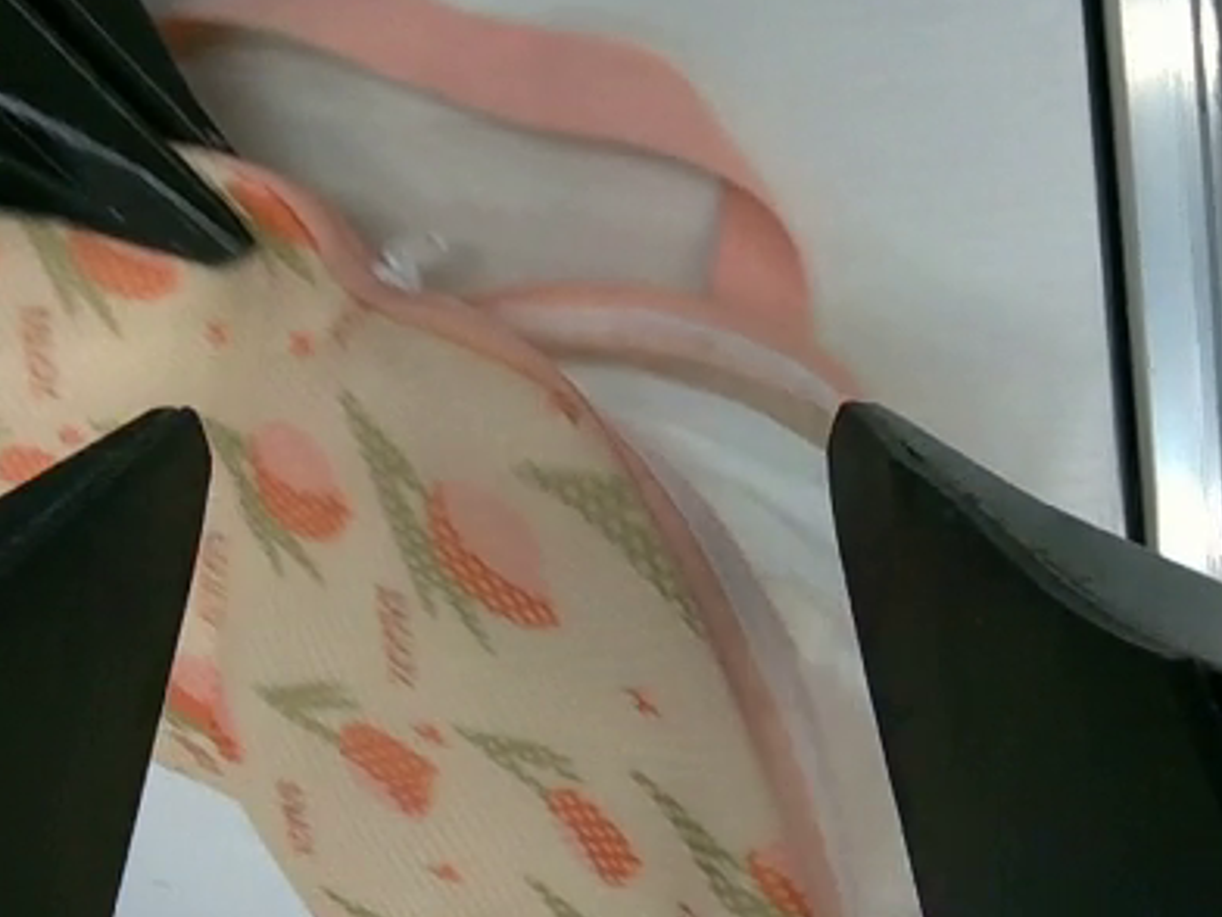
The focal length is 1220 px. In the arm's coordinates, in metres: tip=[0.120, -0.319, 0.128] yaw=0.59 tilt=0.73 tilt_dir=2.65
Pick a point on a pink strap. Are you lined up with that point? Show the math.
Pink strap: at (575, 85)
Going straight down, the gripper lands at: (740, 247)
Error right in the image ≈ -0.036 m
Error up in the image ≈ 0.033 m
Image right, in the arm's axes = (cos(yaw), sin(yaw)) = (cos(0.59), sin(0.59)) = (0.831, 0.556)
Image up, in the arm's axes = (-sin(yaw), cos(yaw)) = (-0.556, 0.831)
Move = error right × image right + error up × image up = -0.036 × (0.831, 0.556) + 0.033 × (-0.556, 0.831) = (-0.048, 0.007) m
Target = tip + move = (0.120, -0.319) + (-0.048, 0.007) = (0.072, -0.312) m
Length of the move = √((-0.048)² + 0.007²) = 0.049 m
Lined up (within 0.02 m)? 0.049 ≥ 0.02, so no
